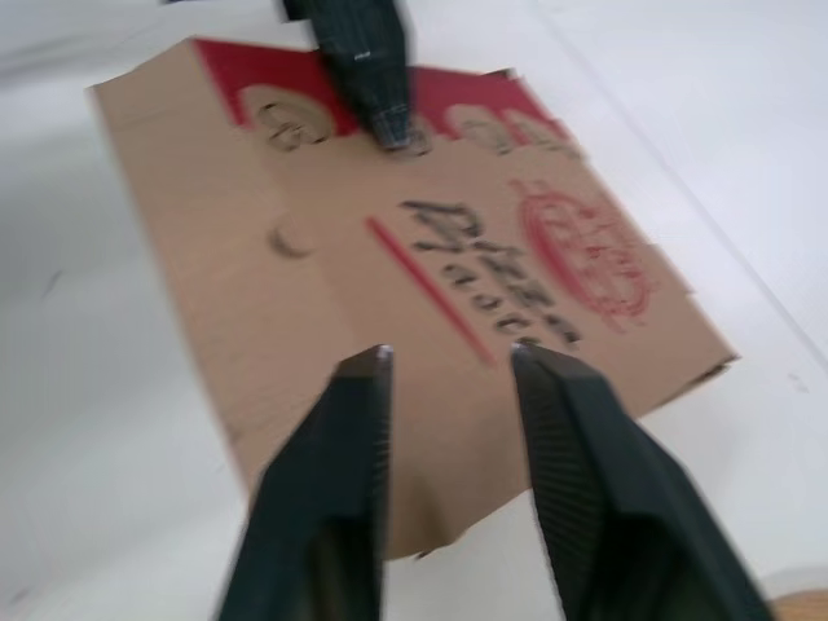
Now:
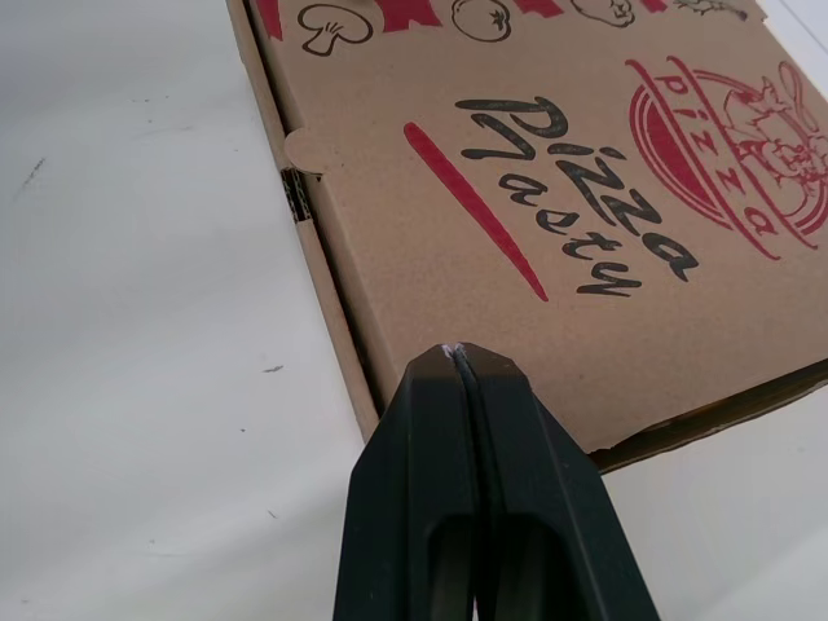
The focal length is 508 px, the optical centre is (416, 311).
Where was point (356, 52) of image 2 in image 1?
[315, 151]
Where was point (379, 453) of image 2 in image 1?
on the gripper
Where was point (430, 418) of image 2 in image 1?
on the gripper
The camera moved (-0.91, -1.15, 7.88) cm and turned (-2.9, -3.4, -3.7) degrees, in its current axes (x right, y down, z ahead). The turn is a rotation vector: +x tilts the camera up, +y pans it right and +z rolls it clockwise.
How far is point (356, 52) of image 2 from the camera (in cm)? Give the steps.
Same point in image 1: (315, 151)
Lens distortion: small
Without the rotation = (315, 151) rotated by (2.9, 3.4, 3.7) degrees = (356, 119)
Parallax in y = 119 - 52 = 67 px
Pixels from centre = 119 - 311 = -192 px
Depth = (focal length * move down - pixels from centre * move ahead) / parallax = (508 * (-1.15) - (-192) * 7.88) / 67 = (-584.2 - (-1512.96)) / 67 = 928.76 / 67 = 13.9 cm
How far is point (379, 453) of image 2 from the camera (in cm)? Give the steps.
Same point in image 1: it moves with the camera, so can't triangulate
Depth by eye ≈ 6.8 cm
